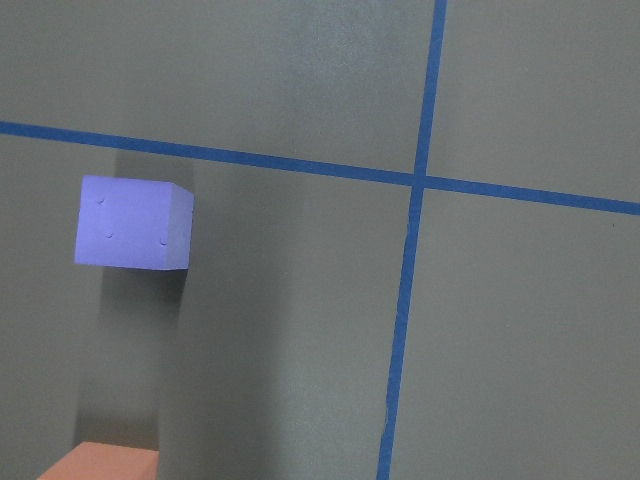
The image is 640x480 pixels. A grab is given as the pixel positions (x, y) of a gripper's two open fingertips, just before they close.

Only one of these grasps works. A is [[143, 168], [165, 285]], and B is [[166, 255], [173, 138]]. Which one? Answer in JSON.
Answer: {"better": "A", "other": "finger_hits_object"}

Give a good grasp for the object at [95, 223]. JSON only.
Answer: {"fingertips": [[141, 284], [145, 165]]}

